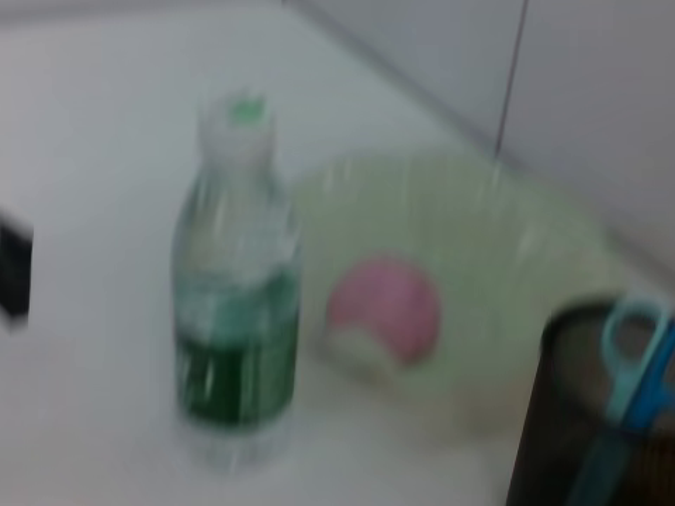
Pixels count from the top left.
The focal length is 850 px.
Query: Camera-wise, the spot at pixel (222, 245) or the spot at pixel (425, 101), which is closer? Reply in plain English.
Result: Checking the spot at pixel (222, 245) against the spot at pixel (425, 101), the one with less depth is the spot at pixel (222, 245).
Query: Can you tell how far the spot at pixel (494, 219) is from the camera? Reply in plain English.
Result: The depth of the spot at pixel (494, 219) is 22.8 inches.
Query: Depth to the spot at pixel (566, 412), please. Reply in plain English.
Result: The distance from the camera to the spot at pixel (566, 412) comes out to 13.5 inches.
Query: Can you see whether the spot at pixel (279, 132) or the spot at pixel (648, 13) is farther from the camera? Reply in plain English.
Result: Comparing the spot at pixel (648, 13) and the spot at pixel (279, 132), the more distant object is the spot at pixel (279, 132).
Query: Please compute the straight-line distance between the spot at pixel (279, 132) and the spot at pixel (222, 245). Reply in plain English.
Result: The estimated distance from the spot at pixel (222, 245) to the spot at pixel (279, 132) is 14.5 inches.
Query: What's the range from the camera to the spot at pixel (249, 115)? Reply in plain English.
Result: The distance from the camera to the spot at pixel (249, 115) is 13.9 inches.
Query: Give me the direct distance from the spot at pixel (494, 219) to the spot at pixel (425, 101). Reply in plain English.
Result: The distance from the spot at pixel (494, 219) to the spot at pixel (425, 101) is 9.4 inches.
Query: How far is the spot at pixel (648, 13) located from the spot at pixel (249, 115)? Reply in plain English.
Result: Going straight from the spot at pixel (648, 13) to the spot at pixel (249, 115) covers 12.6 inches.
